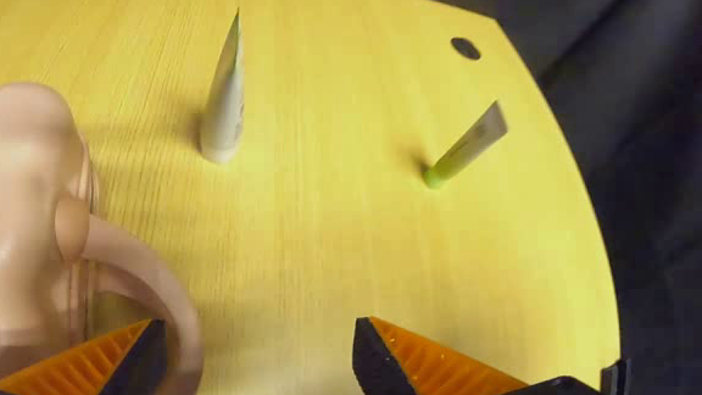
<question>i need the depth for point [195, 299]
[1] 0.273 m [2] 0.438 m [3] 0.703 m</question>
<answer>[1]</answer>
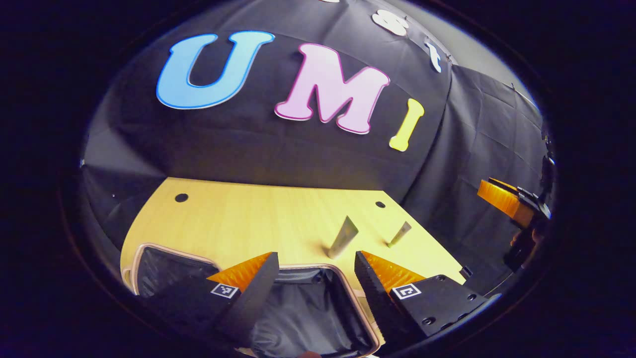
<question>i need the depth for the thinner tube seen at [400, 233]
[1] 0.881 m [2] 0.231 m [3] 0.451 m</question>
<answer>[3]</answer>
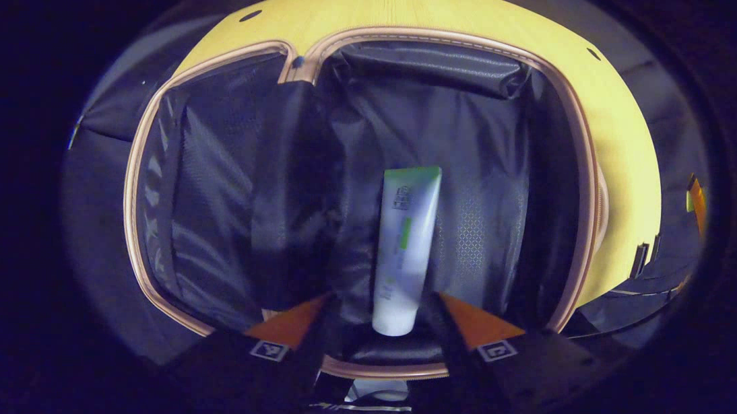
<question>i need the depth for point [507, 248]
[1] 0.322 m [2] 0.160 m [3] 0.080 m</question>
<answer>[2]</answer>
